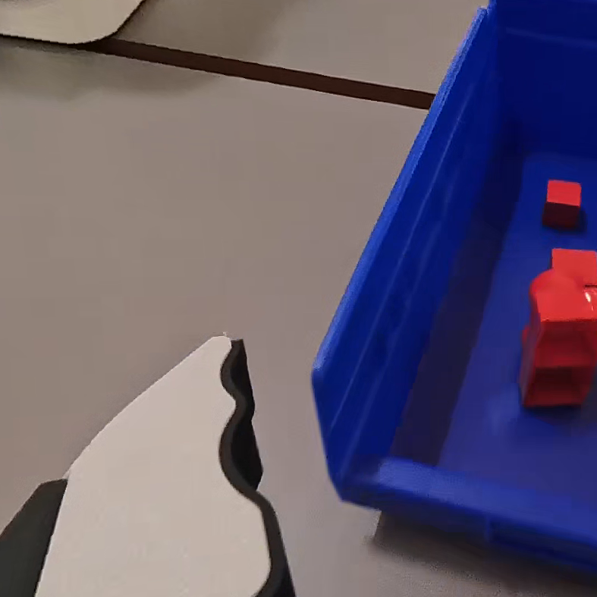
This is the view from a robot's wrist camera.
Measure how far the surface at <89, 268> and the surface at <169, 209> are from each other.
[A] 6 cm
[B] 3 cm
[A]
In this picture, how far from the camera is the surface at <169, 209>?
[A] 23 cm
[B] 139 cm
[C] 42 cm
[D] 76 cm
[C]
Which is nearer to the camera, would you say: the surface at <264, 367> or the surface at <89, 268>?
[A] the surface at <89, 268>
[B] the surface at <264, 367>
[B]
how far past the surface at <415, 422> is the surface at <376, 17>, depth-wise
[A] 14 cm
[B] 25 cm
[B]
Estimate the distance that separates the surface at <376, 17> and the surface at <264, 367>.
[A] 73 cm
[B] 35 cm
[B]
